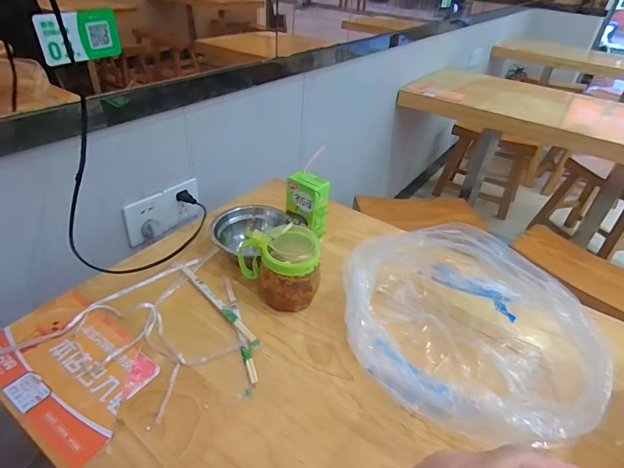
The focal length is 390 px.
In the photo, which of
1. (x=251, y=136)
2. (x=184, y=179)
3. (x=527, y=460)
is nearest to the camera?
(x=527, y=460)

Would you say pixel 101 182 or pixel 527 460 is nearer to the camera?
pixel 527 460

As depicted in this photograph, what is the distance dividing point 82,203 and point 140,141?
0.137m

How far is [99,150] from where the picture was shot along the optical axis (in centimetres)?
58.2

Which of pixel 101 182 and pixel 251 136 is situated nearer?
pixel 101 182

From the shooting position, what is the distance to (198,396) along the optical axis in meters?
0.431

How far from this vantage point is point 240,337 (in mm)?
496

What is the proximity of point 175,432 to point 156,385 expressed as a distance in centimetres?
6.5

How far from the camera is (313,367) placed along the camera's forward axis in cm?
47.8

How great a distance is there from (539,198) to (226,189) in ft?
7.474

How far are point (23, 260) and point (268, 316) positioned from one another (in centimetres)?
39.0

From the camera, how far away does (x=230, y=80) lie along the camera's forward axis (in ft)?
2.537

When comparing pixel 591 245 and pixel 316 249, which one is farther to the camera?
pixel 591 245

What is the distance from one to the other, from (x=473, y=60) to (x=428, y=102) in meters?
0.953

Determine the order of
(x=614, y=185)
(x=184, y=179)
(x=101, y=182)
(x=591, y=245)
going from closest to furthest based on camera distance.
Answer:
(x=101, y=182), (x=184, y=179), (x=614, y=185), (x=591, y=245)

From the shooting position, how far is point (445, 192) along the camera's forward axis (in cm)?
235.8

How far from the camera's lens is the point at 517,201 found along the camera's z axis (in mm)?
2535

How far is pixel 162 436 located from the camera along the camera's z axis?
394 millimetres

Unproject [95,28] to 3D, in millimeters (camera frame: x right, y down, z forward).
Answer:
(-300, -285, 530)

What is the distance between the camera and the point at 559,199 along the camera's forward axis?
1.953 metres

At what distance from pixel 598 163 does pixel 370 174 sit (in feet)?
3.708

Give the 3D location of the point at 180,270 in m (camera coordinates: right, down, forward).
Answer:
(-0.200, 0.055, 0.585)

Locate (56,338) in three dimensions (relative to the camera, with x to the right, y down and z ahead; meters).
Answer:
(-0.313, 0.128, 0.471)
